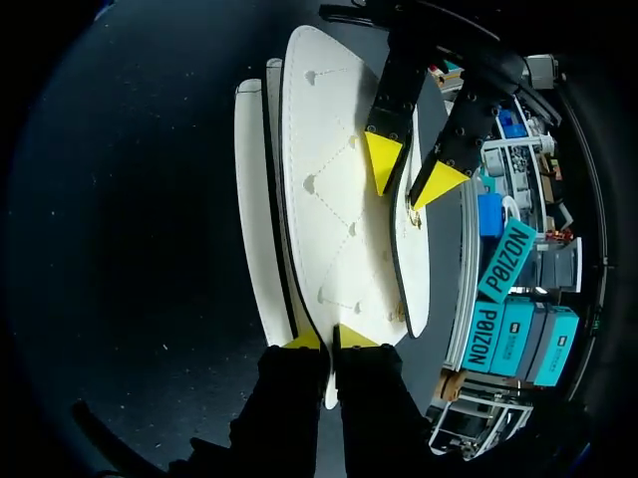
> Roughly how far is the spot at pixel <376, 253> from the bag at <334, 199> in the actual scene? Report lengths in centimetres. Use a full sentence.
The estimated distance from the bag at <334, 199> to the spot at pixel <376, 253> is 5.1 cm.
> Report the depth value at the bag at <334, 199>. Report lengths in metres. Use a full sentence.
The z-distance from the camera to the bag at <334, 199> is 0.099 m.
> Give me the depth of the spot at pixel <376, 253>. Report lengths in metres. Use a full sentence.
Along the camera's viewing axis, the spot at pixel <376, 253> is 0.133 m out.
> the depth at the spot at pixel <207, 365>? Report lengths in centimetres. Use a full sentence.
The distance between the lens and the spot at pixel <207, 365> is 9.2 cm.
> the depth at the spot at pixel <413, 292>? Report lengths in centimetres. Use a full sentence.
From the viewpoint of this photo, the spot at pixel <413, 292> is 13.4 cm away.
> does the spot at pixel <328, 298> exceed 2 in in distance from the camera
yep
